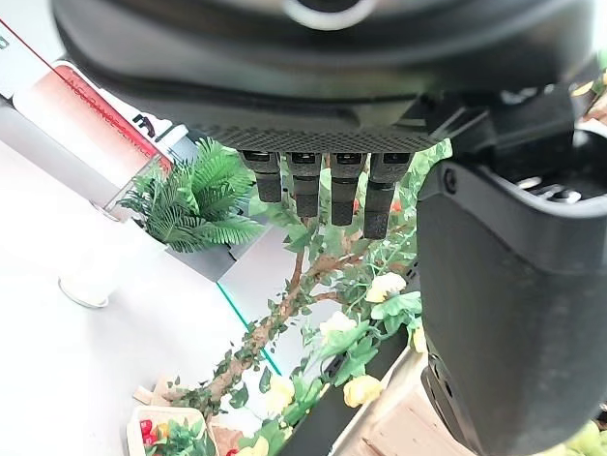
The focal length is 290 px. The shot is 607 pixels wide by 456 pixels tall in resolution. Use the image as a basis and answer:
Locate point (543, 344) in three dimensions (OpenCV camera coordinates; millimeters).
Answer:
(50, 24, 57)

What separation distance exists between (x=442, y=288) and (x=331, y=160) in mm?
71

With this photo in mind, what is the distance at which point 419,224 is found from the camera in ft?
0.28

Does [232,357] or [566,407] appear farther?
[232,357]

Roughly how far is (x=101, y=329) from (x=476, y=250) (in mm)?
1784

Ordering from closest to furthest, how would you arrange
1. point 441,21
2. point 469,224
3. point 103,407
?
point 441,21 < point 469,224 < point 103,407

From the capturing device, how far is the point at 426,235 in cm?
8.2

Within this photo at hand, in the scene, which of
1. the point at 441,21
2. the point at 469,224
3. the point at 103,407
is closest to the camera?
the point at 441,21

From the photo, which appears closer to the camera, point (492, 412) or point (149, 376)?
point (492, 412)

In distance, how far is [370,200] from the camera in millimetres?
156

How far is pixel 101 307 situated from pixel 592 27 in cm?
189.4

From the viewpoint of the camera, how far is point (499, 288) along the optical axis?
6.1 centimetres

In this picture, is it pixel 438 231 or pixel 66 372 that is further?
pixel 66 372

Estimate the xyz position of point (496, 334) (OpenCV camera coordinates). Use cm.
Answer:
(4.5, 2.5, 6.6)

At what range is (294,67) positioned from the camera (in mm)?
49

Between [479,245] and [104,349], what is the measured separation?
1.69 metres

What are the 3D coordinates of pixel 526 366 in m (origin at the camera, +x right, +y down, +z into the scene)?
(0.050, 0.031, 0.062)

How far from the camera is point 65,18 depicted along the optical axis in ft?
0.15

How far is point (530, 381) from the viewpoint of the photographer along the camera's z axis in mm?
63

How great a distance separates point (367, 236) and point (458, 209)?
108 millimetres

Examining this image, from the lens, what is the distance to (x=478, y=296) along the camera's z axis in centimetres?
6.7

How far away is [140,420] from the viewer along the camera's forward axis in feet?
3.39

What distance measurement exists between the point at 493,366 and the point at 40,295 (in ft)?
5.78
